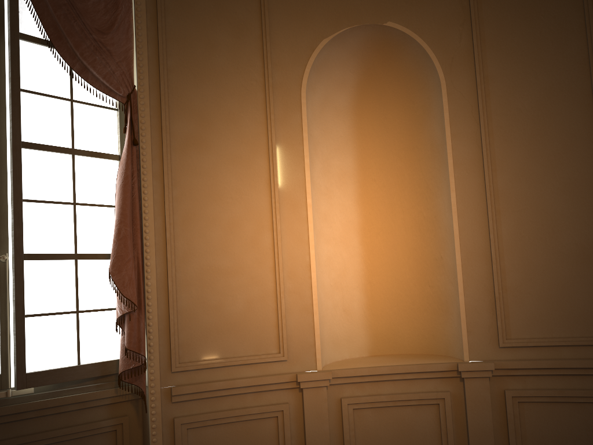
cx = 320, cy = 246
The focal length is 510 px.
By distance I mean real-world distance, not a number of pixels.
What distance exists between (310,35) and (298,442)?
2.63 m

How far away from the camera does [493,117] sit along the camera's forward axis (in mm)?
3298

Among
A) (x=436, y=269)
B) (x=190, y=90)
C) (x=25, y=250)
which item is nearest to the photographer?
(x=25, y=250)

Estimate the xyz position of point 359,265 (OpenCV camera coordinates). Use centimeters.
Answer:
(29, 14, 375)

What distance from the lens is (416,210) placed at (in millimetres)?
3691

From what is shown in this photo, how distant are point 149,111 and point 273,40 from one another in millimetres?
938

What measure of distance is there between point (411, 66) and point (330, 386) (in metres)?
2.26

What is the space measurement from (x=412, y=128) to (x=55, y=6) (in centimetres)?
236

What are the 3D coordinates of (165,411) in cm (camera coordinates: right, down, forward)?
(-90, 96, 299)

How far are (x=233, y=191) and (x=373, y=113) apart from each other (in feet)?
4.26

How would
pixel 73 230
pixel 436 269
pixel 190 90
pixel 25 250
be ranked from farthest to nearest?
pixel 436 269 > pixel 190 90 > pixel 73 230 > pixel 25 250

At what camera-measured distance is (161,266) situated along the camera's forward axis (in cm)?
305

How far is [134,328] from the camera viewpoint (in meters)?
2.90

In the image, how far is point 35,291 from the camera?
2815 mm

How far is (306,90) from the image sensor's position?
3.44 m

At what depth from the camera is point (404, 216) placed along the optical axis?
3745mm

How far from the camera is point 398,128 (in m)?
3.79

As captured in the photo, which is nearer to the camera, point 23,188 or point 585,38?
point 23,188

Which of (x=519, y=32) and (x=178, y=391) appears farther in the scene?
(x=519, y=32)

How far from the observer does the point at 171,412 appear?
2996 mm

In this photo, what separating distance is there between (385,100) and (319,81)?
0.53 m

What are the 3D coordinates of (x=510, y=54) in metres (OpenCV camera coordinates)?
(1.22, -1.23, 3.29)
